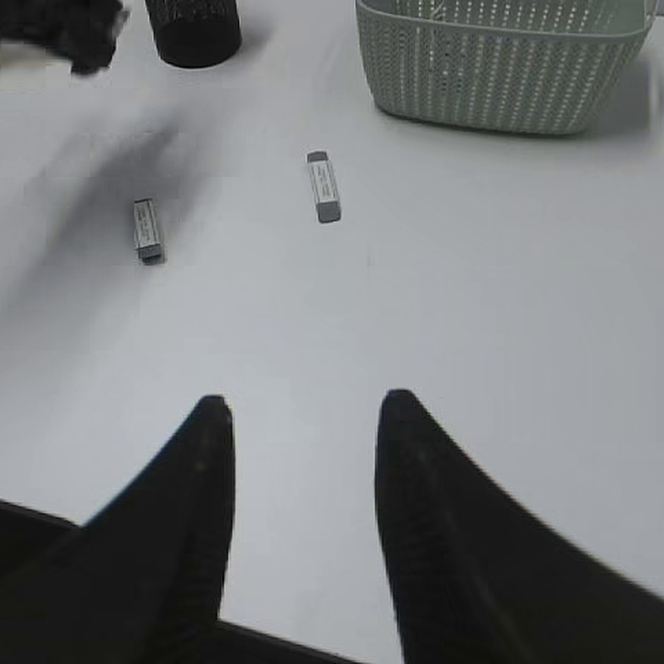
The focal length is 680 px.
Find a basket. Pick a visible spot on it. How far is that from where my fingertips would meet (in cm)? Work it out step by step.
Where the fingertips would meet: pixel (307, 449), depth ≈ 12.1 cm
Basket: pixel (498, 72), depth ≈ 45.3 cm
Forward = object depth - fingertip depth = 45.3 - 12.1 = 33.2 cm
Right of the fingertips ≈ 12.4 cm
Down from the fingertips ≈ -18.1 cm
Total distance = √(forward² + right² + down²) = √(33.2² + 12.4² + (-18.1)²) = 39.8 cm
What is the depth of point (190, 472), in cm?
9.0
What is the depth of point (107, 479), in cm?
34.9
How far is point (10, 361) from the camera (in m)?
0.40
